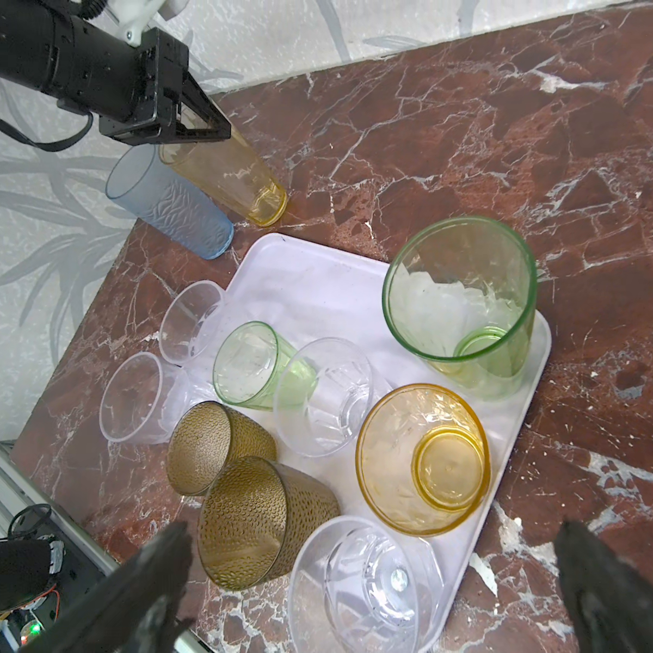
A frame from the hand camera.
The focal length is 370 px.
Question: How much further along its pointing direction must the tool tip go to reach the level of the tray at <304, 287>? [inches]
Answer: Approx. 13.9 in.

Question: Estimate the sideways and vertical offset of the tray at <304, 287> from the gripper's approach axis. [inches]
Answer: Left: 3.2 in / down: 2.6 in.

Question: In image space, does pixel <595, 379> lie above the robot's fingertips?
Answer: Yes.

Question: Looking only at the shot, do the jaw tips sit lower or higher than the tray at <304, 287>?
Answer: Lower.

